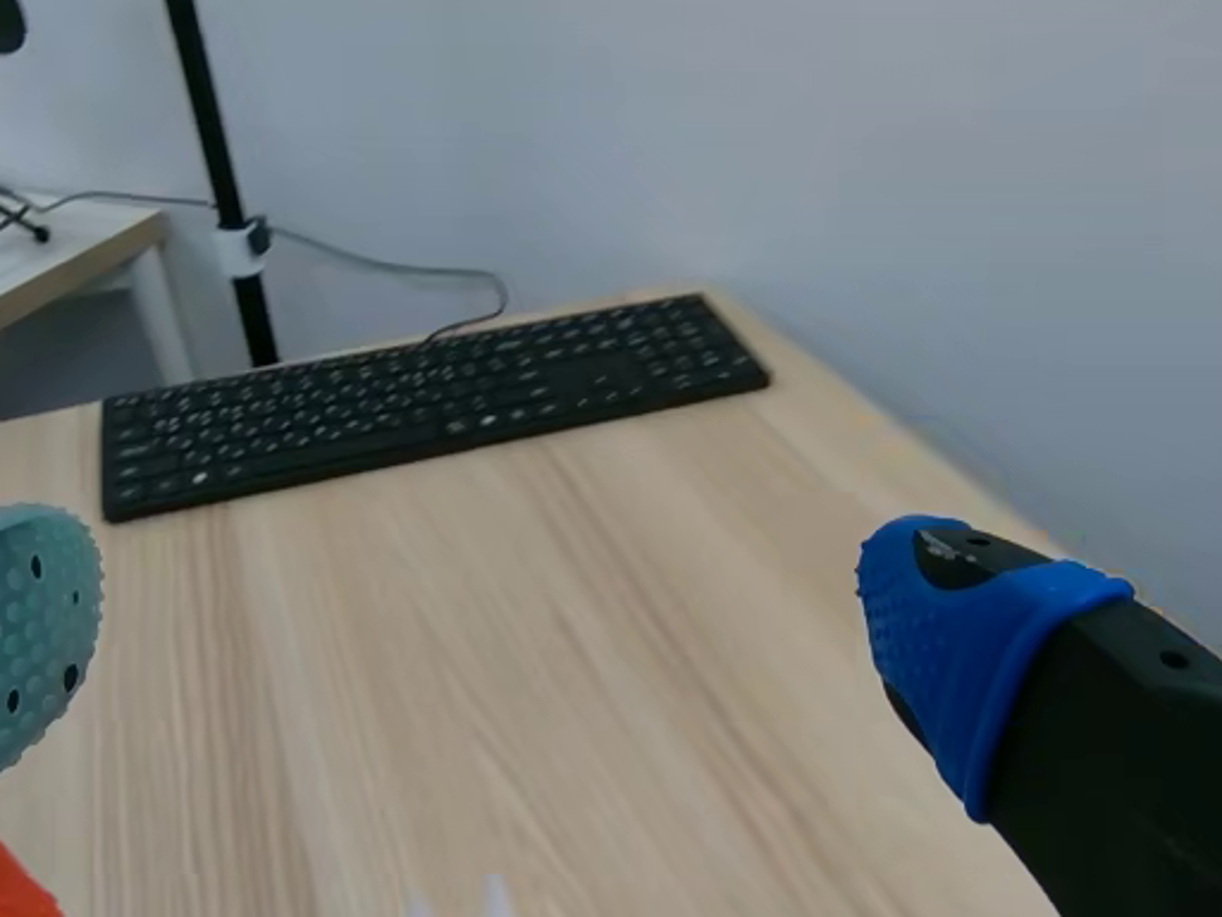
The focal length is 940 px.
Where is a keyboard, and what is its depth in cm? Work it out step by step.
Location: (294, 423)
Edge pixels: (103, 462), (732, 332)
Apparent span = √((732 - 103)² + (462 - 332)²) = 642 px
Real span ≈ 40.5 cm
Depth = focal length · real span / apparent span = 940 · 40.5 / 642 = 59.3 cm
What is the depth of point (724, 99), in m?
0.65
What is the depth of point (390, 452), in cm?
54.6
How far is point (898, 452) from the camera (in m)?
0.55
